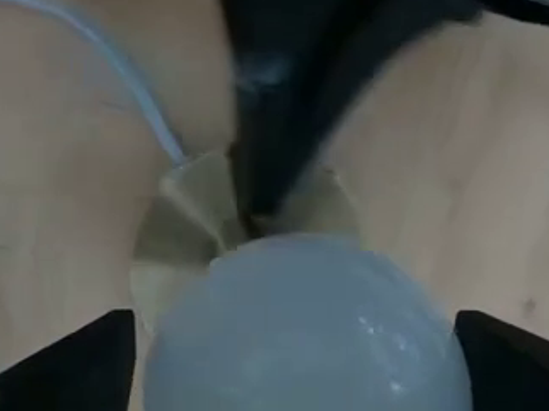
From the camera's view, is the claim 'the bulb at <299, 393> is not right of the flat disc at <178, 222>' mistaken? yes
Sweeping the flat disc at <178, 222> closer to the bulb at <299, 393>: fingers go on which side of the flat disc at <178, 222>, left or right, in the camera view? left
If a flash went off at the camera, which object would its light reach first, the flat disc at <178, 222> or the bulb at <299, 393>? the bulb
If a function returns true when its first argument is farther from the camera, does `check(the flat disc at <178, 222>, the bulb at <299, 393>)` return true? yes
